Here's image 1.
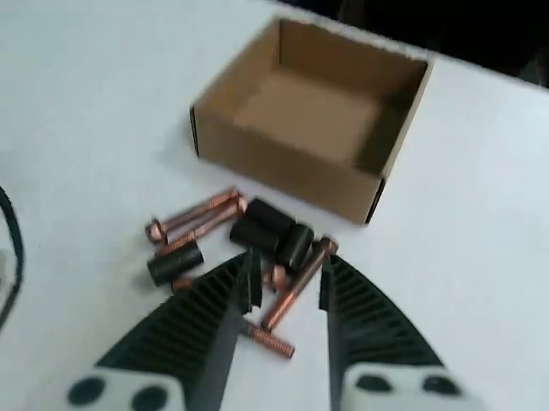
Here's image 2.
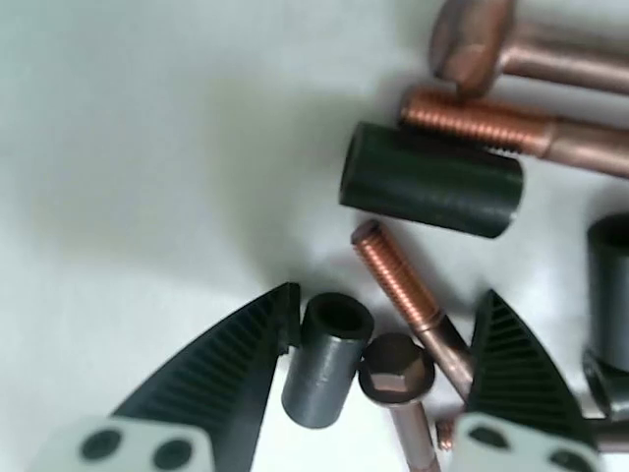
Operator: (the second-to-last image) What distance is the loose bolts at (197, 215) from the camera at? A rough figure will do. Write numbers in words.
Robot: Two hundred seventy-nine millimetres.
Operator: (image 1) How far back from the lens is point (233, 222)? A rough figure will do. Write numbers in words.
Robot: Two hundred eighty-three millimetres.
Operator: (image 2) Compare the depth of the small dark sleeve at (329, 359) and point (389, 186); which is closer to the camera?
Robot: Point (389, 186).
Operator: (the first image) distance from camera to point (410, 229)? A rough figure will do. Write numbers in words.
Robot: Two hundred eighty-four millimetres.
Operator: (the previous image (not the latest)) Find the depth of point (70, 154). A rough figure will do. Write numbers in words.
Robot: Three hundred eight millimetres.
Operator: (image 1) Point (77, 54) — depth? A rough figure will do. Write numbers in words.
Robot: Three hundred eighty-three millimetres.
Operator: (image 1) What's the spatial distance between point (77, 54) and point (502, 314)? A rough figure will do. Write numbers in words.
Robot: Four hundred twenty-two millimetres.
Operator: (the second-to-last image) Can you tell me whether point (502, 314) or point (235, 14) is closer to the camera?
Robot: Point (502, 314).
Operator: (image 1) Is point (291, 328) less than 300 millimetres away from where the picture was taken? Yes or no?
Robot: Yes.
